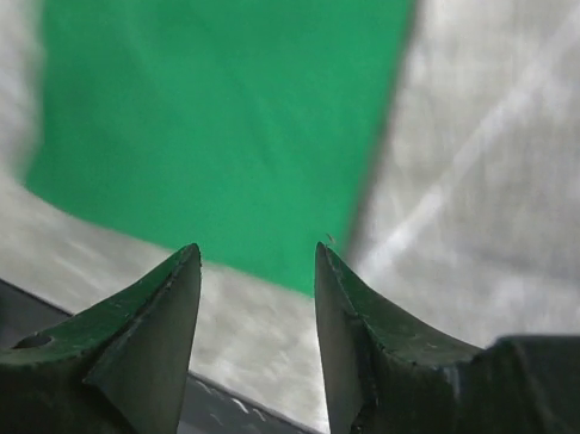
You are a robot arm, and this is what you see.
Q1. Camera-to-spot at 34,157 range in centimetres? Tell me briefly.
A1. The spot at 34,157 sits 31 centimeters from the camera.

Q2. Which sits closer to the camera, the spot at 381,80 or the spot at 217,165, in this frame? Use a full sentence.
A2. Comparing the spot at 381,80 with the spot at 217,165, the nearer to the camera is the spot at 381,80.

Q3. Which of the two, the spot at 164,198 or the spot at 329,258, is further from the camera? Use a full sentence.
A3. Checking the spot at 164,198 against the spot at 329,258, the farther from the camera turns out to be the spot at 164,198.

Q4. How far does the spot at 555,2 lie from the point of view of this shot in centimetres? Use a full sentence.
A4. Seen from the camera, the spot at 555,2 lies at a depth of 18 centimeters.

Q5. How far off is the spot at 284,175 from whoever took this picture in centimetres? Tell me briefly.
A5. The spot at 284,175 sits 23 centimeters from the camera.

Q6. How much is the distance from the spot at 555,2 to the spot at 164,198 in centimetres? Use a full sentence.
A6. The estimated distance from the spot at 164,198 to the spot at 555,2 is 20 centimeters.

